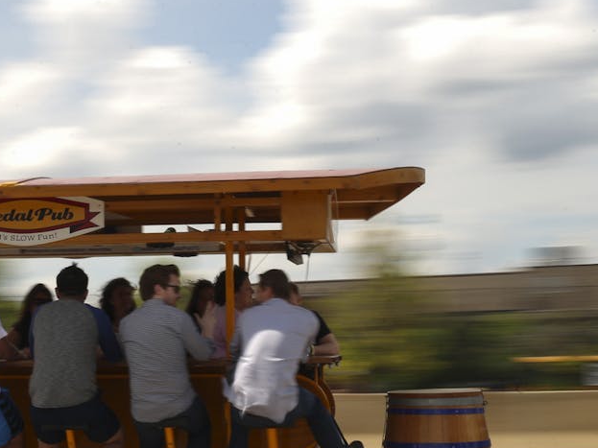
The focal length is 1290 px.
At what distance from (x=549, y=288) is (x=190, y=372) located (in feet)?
68.0

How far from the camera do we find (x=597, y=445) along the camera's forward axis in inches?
609

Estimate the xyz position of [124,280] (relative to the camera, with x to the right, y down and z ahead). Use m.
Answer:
(-1.22, 0.40, 8.98)

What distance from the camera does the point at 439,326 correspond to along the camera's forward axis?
60.2ft

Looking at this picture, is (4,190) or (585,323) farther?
(585,323)

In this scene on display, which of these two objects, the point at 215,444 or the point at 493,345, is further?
the point at 493,345

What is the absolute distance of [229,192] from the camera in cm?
782

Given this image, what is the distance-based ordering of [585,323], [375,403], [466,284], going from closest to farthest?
[375,403] → [585,323] → [466,284]

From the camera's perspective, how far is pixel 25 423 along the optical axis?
828cm

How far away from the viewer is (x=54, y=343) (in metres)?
7.70

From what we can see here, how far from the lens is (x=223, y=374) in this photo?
318 inches

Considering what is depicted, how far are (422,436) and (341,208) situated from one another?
2.17 m

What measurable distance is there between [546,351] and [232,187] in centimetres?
1148

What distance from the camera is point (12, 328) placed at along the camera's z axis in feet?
28.1

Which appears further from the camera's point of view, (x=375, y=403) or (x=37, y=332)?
(x=375, y=403)

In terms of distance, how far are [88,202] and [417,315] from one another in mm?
10975

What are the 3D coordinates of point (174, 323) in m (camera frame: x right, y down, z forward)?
(-0.74, 0.59, 7.64)

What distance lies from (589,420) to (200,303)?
7840 millimetres

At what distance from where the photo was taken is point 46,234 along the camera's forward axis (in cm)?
797

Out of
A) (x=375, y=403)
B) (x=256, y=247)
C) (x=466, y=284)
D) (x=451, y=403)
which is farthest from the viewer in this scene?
(x=466, y=284)

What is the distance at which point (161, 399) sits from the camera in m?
7.56

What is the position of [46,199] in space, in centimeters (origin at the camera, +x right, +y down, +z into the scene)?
(-157, -15, 794)

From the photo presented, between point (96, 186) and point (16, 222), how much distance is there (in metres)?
0.67
